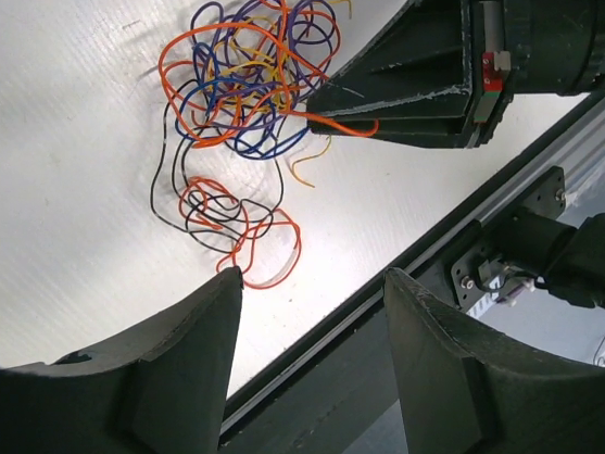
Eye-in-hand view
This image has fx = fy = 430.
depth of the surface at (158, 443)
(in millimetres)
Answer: 72 millimetres
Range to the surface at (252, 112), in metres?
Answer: 0.274 metres
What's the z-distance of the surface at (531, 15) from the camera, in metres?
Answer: 0.189 metres
